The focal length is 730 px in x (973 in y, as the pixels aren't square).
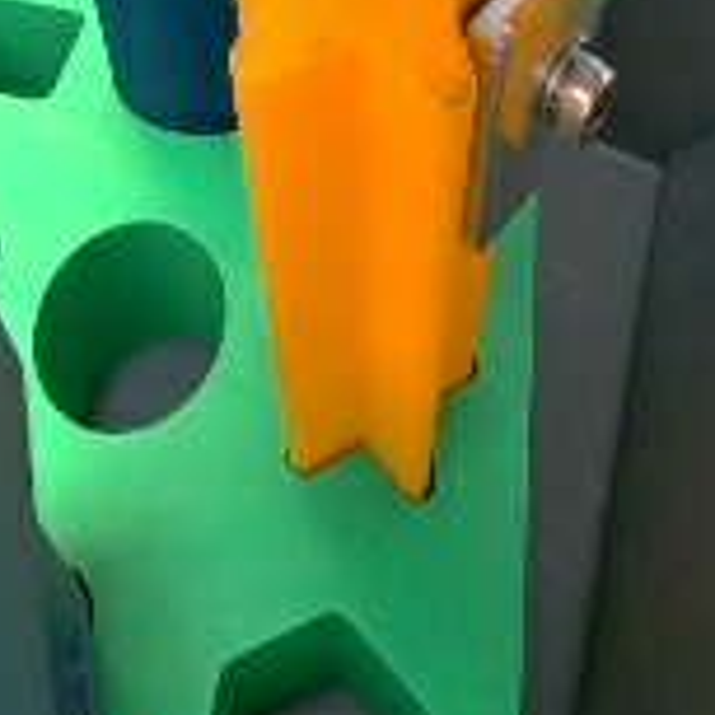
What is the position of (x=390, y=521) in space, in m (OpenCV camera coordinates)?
(0.008, 0.031, 0.188)

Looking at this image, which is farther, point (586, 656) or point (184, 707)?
point (586, 656)

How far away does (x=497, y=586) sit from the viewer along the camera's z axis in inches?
7.17

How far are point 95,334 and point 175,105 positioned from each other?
61 mm

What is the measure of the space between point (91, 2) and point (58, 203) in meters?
0.072

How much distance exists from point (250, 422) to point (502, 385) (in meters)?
0.069

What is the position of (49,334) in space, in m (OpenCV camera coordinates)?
(-0.090, -0.005, 0.216)

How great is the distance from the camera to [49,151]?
231 millimetres

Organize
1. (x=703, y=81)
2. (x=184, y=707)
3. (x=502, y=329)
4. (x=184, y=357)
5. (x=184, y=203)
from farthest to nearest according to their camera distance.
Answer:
1. (x=703, y=81)
2. (x=184, y=357)
3. (x=184, y=203)
4. (x=502, y=329)
5. (x=184, y=707)

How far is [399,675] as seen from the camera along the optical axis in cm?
17.4

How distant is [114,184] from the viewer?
227 mm

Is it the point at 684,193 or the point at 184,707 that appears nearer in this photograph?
the point at 184,707

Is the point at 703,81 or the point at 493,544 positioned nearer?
the point at 493,544

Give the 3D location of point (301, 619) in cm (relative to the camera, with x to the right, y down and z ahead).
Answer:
(-1.3, 4.6, 17.8)

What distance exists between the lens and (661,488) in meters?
0.230

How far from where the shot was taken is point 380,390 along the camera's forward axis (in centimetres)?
17.4

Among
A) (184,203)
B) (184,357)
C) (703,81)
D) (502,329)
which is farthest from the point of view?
(703,81)

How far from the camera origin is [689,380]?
24.0 centimetres

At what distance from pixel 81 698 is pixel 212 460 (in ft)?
0.172

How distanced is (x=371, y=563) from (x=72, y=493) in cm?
7.6

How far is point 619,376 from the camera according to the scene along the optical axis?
26.4cm

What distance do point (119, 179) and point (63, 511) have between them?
0.266 feet

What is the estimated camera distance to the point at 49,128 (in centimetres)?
23.5
